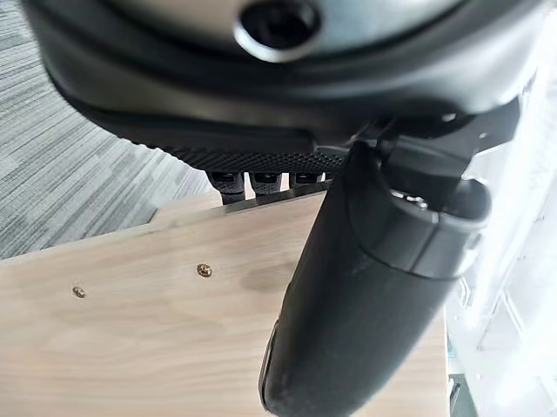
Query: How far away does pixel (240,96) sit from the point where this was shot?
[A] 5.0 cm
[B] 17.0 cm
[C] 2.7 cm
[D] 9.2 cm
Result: A
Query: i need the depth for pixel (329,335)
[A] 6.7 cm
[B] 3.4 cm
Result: A
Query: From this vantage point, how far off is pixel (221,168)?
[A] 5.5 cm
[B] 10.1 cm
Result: B
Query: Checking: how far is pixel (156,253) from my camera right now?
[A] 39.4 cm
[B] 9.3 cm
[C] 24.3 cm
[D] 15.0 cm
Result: D
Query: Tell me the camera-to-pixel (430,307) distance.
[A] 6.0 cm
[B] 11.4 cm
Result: A
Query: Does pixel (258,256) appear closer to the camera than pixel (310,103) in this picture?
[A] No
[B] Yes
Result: A
